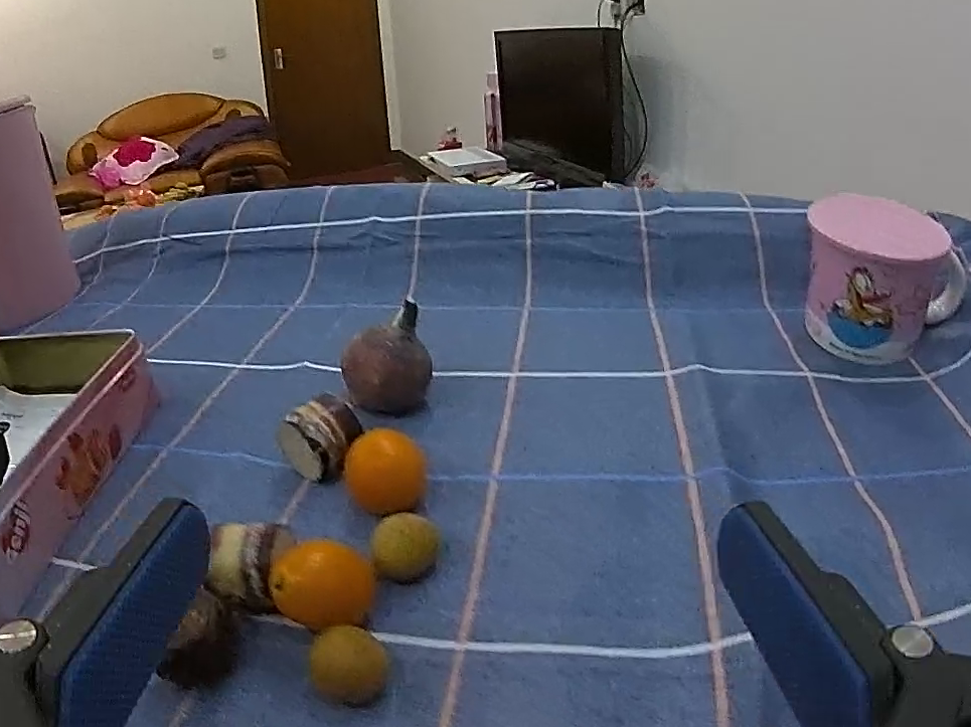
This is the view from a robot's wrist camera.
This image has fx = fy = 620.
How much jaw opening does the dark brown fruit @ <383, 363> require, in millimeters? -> ~46 mm
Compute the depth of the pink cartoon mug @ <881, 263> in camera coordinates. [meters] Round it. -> ~0.30 m
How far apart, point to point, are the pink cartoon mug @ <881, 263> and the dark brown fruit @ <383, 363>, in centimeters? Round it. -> ~29 cm
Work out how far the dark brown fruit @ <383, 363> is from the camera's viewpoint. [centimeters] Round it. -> ~31 cm
